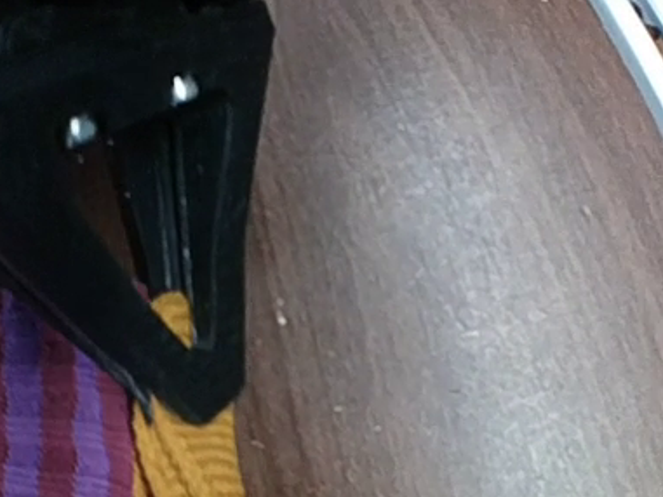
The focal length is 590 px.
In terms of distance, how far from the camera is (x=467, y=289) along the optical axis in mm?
135

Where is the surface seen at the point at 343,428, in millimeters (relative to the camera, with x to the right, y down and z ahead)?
(3, 40, 125)

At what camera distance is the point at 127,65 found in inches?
3.19

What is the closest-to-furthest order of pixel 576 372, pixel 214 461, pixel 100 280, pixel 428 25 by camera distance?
1. pixel 100 280
2. pixel 214 461
3. pixel 576 372
4. pixel 428 25

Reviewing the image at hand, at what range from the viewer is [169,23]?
86mm

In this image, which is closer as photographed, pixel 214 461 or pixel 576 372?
pixel 214 461

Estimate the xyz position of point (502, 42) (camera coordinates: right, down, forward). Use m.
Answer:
(0.049, -0.059, 0.156)

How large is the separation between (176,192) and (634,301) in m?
0.112

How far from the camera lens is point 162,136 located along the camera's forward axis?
0.367 feet

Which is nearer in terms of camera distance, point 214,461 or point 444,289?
point 214,461

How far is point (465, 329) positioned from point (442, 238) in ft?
0.072

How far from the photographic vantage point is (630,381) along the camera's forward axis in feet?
0.423

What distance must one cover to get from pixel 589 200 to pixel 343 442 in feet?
0.284

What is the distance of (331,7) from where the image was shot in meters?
0.158

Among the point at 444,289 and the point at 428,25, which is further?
the point at 428,25

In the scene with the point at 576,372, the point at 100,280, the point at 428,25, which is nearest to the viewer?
the point at 100,280

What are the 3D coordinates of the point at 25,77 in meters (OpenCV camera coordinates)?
(-0.039, -0.023, 0.067)

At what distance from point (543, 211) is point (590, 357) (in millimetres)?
38

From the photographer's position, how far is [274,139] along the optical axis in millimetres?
145

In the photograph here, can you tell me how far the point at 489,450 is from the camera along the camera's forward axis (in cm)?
12.4

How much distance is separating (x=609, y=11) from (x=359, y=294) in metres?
0.121

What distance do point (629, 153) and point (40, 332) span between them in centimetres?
15.9

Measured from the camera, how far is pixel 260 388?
127 millimetres
